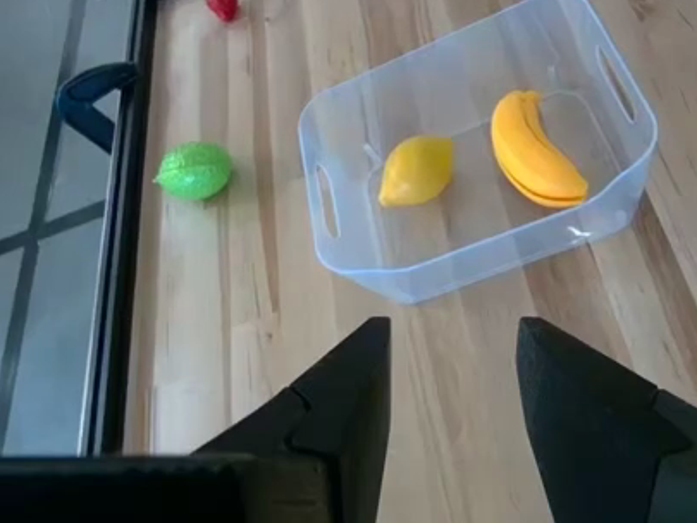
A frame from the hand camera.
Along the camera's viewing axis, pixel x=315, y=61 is 50.8cm out.
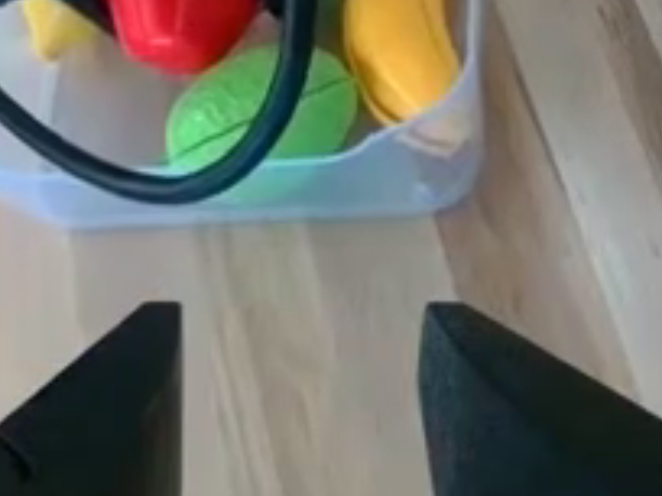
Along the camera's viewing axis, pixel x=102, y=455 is 7.1cm out.
